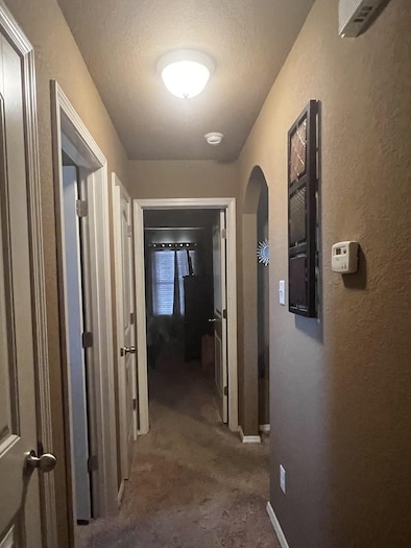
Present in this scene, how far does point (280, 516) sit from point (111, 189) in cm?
209

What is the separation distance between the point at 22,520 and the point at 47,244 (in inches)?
30.9

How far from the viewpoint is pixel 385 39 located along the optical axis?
983 millimetres

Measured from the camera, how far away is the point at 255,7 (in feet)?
4.66

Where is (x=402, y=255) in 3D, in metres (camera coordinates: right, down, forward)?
(0.47, -0.04, 0.90)

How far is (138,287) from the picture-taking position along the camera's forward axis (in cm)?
309

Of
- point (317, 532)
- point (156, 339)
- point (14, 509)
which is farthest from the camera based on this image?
point (156, 339)

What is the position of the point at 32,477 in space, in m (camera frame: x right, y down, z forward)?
(-0.49, 0.58, 0.95)

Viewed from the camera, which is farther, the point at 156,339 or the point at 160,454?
the point at 156,339

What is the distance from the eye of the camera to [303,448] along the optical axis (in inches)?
59.7

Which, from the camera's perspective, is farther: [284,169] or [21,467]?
[284,169]

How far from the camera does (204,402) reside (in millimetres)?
3912

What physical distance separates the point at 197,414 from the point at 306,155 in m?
2.89

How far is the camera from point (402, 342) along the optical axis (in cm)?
89

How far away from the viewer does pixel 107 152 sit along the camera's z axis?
2159 millimetres

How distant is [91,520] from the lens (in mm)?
1969

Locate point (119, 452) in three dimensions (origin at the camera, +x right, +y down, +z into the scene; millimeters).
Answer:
(-569, 1174, 2244)

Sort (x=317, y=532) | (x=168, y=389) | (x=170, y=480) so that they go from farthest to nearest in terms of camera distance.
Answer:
(x=168, y=389), (x=170, y=480), (x=317, y=532)

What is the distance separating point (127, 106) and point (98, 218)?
69 centimetres

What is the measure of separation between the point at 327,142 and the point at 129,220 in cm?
193

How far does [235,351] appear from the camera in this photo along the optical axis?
3037 millimetres

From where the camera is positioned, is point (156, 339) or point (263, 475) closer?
point (263, 475)

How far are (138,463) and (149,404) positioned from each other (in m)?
1.26
